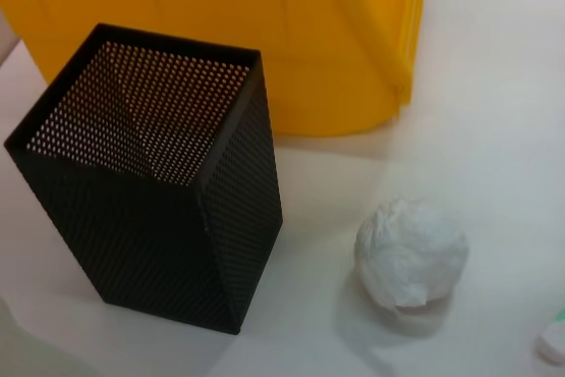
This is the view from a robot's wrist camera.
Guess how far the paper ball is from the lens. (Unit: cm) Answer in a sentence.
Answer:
The camera is separated from the paper ball by 27.2 centimeters.
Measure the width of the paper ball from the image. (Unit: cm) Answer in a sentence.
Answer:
The paper ball is approximately 5.0 centimeters in width.
